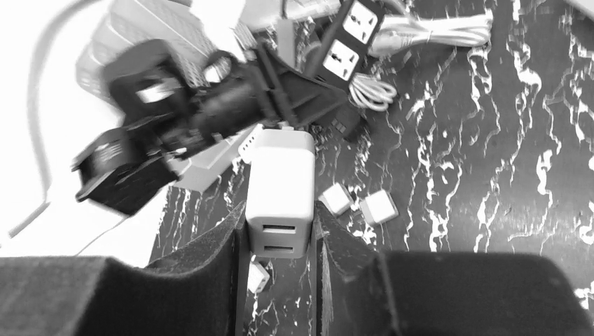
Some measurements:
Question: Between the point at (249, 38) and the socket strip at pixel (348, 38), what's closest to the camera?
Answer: the socket strip at pixel (348, 38)

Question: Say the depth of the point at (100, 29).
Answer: 25.9 inches

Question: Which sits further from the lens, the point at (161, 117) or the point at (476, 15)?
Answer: the point at (476, 15)

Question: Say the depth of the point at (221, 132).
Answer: 12.9 inches

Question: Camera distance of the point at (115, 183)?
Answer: 11.3 inches

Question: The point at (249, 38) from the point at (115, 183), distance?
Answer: 22.3 inches

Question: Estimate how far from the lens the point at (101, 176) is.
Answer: 11.1 inches

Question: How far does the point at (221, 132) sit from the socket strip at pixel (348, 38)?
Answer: 9.2 inches

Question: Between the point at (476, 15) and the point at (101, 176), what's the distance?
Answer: 21.4 inches

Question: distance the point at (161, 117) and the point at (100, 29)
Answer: 21.4 inches

